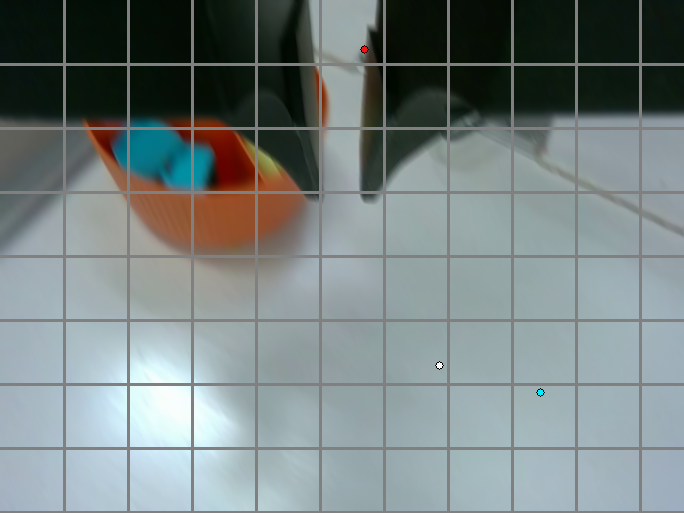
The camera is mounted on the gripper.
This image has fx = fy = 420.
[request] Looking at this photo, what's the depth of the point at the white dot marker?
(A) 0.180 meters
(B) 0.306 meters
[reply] B
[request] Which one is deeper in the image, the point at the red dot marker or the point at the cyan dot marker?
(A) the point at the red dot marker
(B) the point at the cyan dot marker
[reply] A
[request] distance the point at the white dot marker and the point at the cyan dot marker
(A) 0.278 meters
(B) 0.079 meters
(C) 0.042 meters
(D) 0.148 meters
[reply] B
